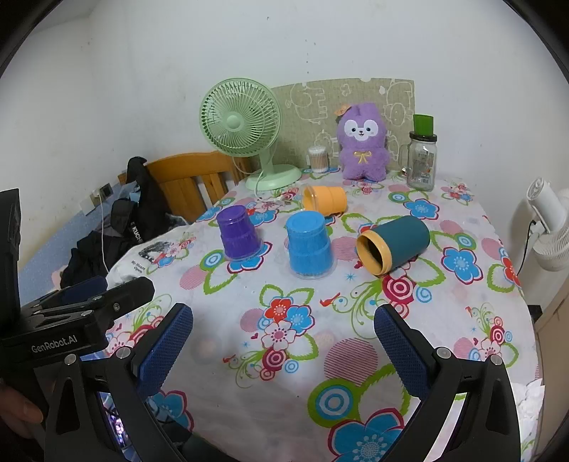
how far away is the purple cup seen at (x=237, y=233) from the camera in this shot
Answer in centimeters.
It's roughly 35 cm from the lens.

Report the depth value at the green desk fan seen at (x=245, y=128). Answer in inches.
19 in or so.

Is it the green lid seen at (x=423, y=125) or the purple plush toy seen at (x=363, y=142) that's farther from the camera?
Farther: the purple plush toy

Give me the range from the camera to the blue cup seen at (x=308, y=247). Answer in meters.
Around 0.29 m.

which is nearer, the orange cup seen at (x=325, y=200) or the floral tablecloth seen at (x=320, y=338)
That's the floral tablecloth.

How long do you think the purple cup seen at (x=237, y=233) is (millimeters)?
Best guess, 96 mm.

